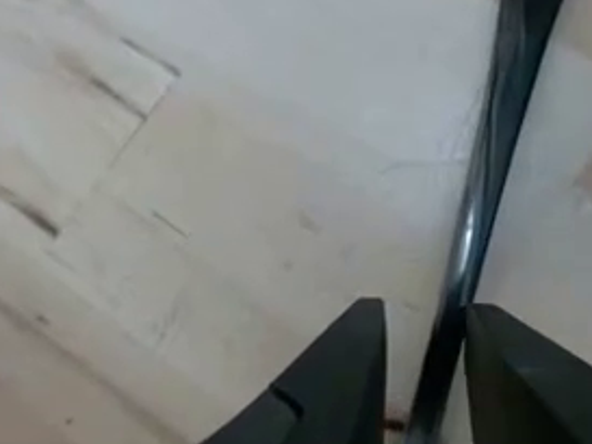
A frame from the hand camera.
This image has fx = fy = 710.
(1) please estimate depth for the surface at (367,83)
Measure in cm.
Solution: approx. 12.9 cm
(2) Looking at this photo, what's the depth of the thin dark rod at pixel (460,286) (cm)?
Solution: approx. 12.2 cm
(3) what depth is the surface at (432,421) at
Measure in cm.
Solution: approx. 11.9 cm
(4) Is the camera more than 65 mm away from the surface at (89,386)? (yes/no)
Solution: yes
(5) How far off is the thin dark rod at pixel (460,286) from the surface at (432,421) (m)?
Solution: approx. 0.024 m
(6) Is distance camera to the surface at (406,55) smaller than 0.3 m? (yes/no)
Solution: yes
